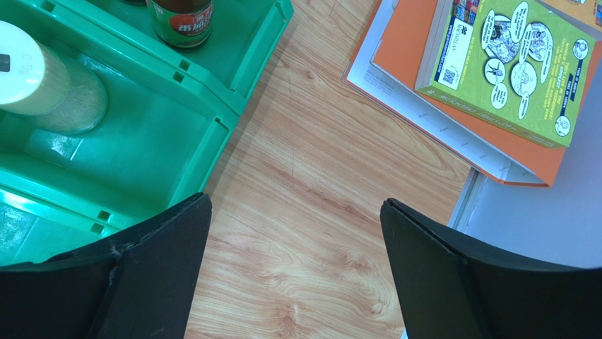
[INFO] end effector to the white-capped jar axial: 7.1 cm
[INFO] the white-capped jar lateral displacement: left: 14.9 cm
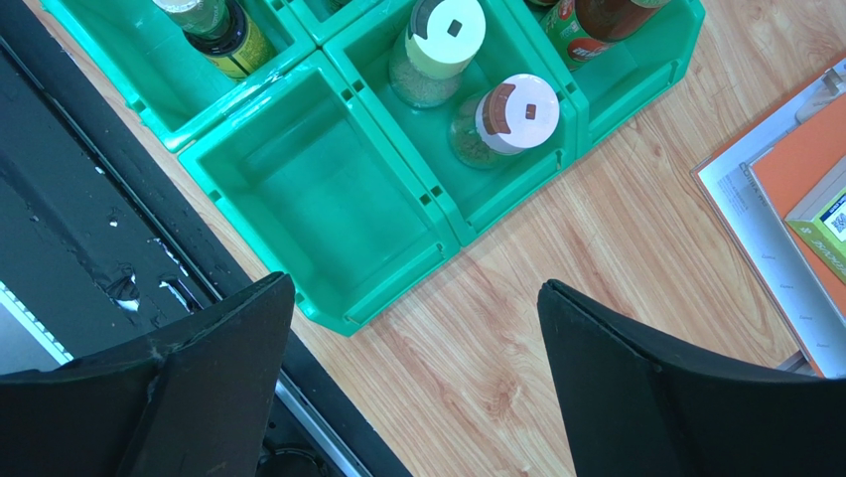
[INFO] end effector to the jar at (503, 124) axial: 14.5 cm
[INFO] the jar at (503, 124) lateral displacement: right: 5.5 cm
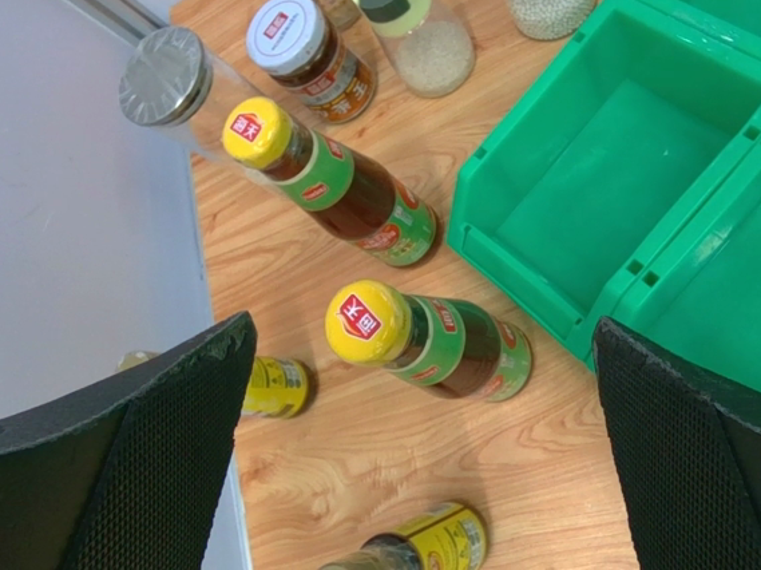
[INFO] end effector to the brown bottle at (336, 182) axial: 14.5 cm
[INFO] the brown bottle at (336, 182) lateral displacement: left: 4.9 cm
